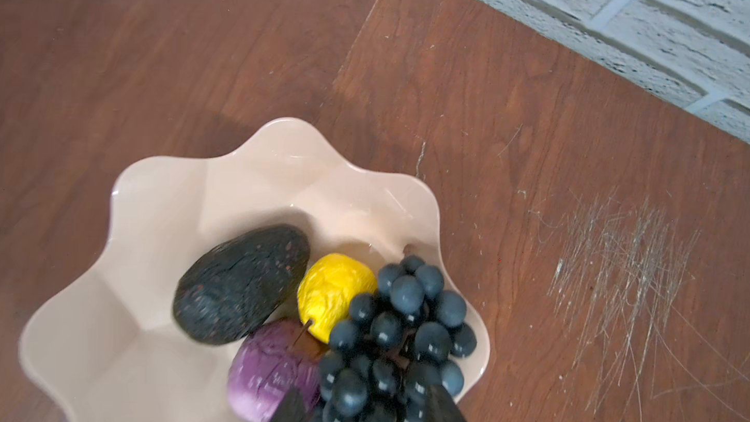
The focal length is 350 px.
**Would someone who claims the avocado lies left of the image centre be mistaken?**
no

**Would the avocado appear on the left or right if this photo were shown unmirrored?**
left

